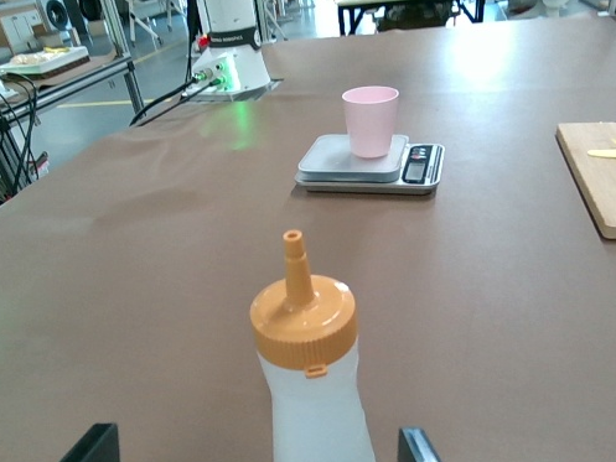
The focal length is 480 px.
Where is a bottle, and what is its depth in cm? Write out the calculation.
Location: (304, 316)
Endpoints: (269, 386), (356, 374)
Apparent size = √((356 - 269)² + (386 - 374)²) = 88 px
Real size ≈ 4.6 cm
Depth = focal length · real size / apparent size = 480 · 4.6 / 88 = 25.1 cm
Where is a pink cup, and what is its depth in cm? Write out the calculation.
Location: (369, 105)
Endpoints: (346, 122), (394, 122)
Apparent size = 394 - 346 = 48 px
Real size ≈ 6.6 cm
Depth = focal length · real size / apparent size = 480 · 6.6 / 48 = 66.0 cm
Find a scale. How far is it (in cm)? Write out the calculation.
Location: (410, 167)
Endpoints: (300, 161), (442, 165)
Apparent size = √((442 - 300)² + (165 - 161)²) = 142 px
Real size ≈ 20.1 cm
Depth = focal length · real size / apparent size = 480 · 20.1 / 142 = 67.9 cm
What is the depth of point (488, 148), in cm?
75.5
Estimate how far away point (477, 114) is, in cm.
89.2
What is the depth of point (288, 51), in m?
1.621
